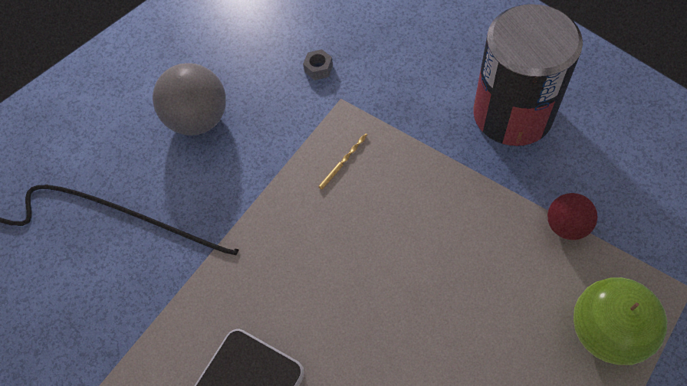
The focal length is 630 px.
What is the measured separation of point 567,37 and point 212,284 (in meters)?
0.35

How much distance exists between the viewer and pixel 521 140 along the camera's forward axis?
56.7 cm

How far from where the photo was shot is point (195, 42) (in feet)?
2.19

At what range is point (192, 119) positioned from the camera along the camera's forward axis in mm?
566

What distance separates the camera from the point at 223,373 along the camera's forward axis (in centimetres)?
49.4

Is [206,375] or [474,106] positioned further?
[474,106]

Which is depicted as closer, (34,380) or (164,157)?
(34,380)

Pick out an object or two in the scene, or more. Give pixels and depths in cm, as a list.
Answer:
- can (525, 73): 48.7 cm
- nut (316, 59): 63.7 cm
- ball (189, 99): 55.8 cm

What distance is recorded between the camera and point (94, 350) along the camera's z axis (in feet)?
1.70

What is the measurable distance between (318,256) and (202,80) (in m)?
0.19

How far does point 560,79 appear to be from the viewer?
49.6 cm

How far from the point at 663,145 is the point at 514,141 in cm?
13.5

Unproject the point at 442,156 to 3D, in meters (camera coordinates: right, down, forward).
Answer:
(0.091, -0.033, 0.580)

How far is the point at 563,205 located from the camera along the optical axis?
51.0 centimetres

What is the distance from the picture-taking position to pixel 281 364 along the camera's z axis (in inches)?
19.46

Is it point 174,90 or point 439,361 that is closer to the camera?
point 439,361

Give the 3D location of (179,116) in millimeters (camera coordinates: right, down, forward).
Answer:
(-146, -69, 563)

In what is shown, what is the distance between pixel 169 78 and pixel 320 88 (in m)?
0.15
